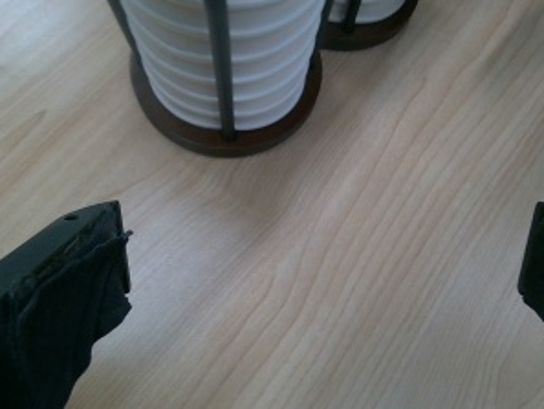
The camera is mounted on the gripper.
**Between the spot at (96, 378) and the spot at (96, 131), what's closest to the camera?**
spot at (96, 378)

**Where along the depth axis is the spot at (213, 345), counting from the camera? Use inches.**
7.3

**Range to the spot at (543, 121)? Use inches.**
9.6

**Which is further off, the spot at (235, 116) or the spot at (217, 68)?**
spot at (235, 116)

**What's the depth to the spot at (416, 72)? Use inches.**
9.7

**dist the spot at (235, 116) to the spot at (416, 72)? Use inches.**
5.0

